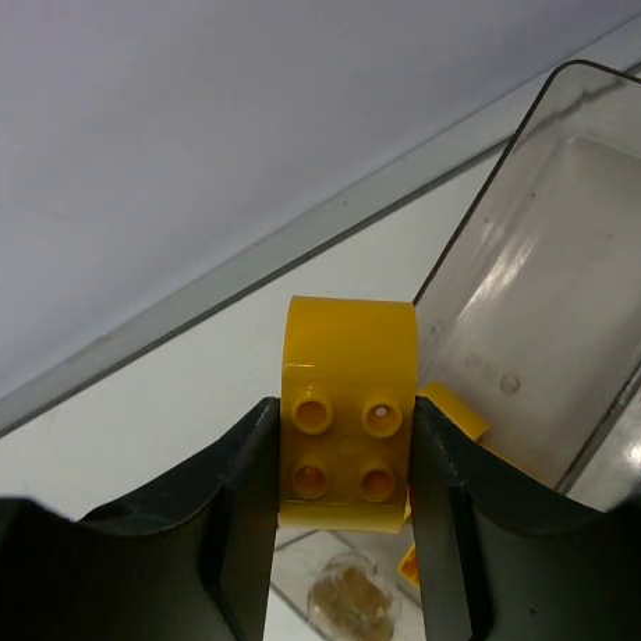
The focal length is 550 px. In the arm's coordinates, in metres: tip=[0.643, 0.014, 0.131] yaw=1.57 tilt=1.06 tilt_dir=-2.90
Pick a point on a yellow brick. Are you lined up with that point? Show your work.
Yellow brick: pixel (349, 404)
Where the gripper would land if lowered straight down: (343, 408)
Offset right in the picture ≈ 0.010 m
Offset up in the picture ≈ 0.000 m
Picture right, in the arm's axes = (cos(yaw), sin(yaw)) = (cos(1.57), sin(1.57)) = (0.001, 1.000)
Picture up, in the arm's axes = (-sin(yaw), cos(yaw)) = (-1.000, 0.001)
Move = offset right * picture right + offset up * picture up = 0.010 * (0.001, 1.000) + 0.000 * (-1.000, 0.001) = (0.000, 0.010) m
Target = tip + move = (0.643, 0.014) + (0.000, 0.010) = (0.643, 0.024) m
Distance to move = sqrt(0.000^2 + 0.010^2) = 0.010 m
Lined up (within 0.02 m)? 0.010 < 0.02, so yes
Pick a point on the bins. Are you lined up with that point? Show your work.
Bins: pixel (601, 223)
Where the gripper would land if lowered straight down: (343, 408)
Offset right in the picture ≈ 0.071 m
Offset up in the picture ≈ 0.080 m
Picture right, in the arm's axes = (cos(yaw), sin(yaw)) = (cos(1.57), sin(1.57)) = (0.001, 1.000)
Picture up, in the arm's axes = (-sin(yaw), cos(yaw)) = (-1.000, 0.001)
Move = offset right * picture right + offset up * picture up = 0.071 * (0.001, 1.000) + 0.080 * (-1.000, 0.001) = (-0.080, 0.071) m
Target = tip + move = (0.643, 0.014) + (-0.080, 0.071) = (0.563, 0.085) m
Distance to move = sqrt((-0.080)^2 + 0.071^2) = 0.107 m
Lined up (within 0.02 m)? 0.107 >= 0.02, so no
